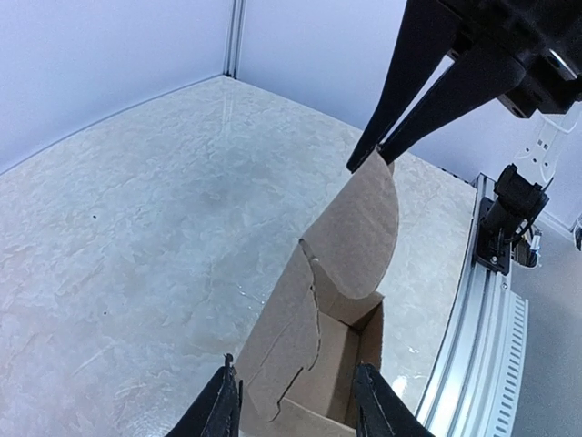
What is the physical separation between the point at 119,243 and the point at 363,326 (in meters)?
0.304

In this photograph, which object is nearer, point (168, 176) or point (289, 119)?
point (168, 176)

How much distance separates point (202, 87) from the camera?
28.85 inches

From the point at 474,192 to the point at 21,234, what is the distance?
798 mm

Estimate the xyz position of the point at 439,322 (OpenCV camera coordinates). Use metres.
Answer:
(0.182, 0.128, 0.354)

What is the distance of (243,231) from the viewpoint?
1.352ft

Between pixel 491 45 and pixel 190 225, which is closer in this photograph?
pixel 491 45

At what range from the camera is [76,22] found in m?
0.415

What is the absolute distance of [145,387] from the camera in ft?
0.816

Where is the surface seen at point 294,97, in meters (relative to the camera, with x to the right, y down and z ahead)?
(0.006, -0.327, 0.828)

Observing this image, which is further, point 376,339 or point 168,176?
point 168,176

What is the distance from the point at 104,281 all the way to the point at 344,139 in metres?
0.511

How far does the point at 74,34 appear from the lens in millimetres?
425

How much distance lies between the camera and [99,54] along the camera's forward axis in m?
0.500

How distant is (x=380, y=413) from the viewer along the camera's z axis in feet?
0.213

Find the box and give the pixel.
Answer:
[309, 364]

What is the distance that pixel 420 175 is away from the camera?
0.597 m

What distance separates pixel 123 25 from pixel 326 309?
642 millimetres
